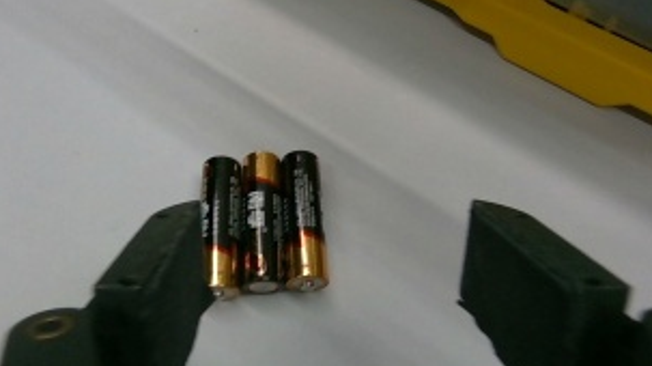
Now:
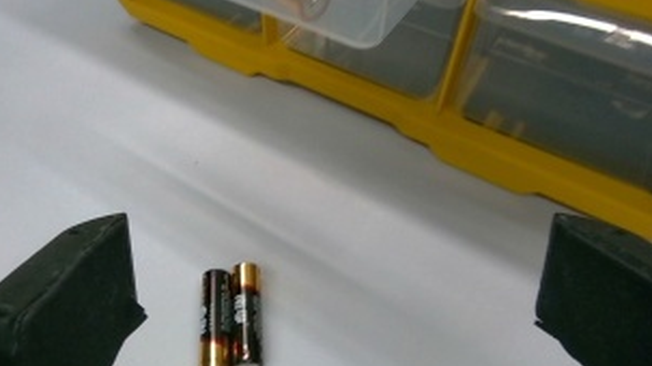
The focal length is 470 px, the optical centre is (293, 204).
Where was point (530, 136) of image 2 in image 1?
[632, 30]
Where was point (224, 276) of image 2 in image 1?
[234, 167]
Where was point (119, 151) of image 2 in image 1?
[95, 6]
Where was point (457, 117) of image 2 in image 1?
[538, 0]
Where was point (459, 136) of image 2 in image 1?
[540, 24]
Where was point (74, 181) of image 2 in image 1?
[32, 36]
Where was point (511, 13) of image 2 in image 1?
out of view
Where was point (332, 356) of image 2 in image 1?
[373, 278]
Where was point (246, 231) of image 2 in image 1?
[262, 117]
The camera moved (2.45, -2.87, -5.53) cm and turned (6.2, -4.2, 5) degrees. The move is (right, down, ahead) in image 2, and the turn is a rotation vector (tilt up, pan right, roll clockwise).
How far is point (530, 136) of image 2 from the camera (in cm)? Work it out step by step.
Same point in image 1: (632, 30)
Lens distortion: small
With the camera's turn undone = (632, 30) rotated by (-6.2, 4.2, -5) degrees = (658, 47)
Parallax in x = 658 - 530 = 128 px
Pixels from centre = 658 - 293 = 365 px
Depth = (focal length * move right - pixels from centre * move ahead) / parallax = (470 * 2.45 - 365 * (-5.53)) / 128 = (1151.5 - (-2018.45)) / 128 = 3169.95 / 128 = 24.8 cm
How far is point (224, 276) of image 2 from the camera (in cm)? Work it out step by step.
Same point in image 1: (234, 167)
Lens distortion: small
With the camera's turn undone = (234, 167) rotated by (-6.2, 4.2, -5) degrees = (268, 222)
Parallax in y = 222 - 276 = -54 px
Pixels from centre = 222 - 204 = 18 px
Depth = (focal length * move down - pixels from centre * move ahead) / parallax = (470 * (-2.87) - 18 * (-5.53)) / (-54) = (-1348.9 - (-99.54)) / (-54) = -1249.36 / (-54) = 23.1 cm
